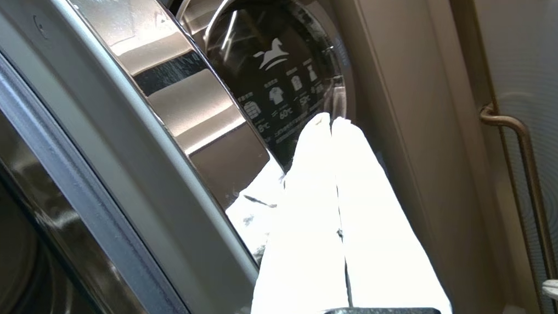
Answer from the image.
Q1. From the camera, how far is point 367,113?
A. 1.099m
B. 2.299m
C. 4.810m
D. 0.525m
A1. A.

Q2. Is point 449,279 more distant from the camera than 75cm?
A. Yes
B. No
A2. A.

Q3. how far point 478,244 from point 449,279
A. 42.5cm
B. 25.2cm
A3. B.

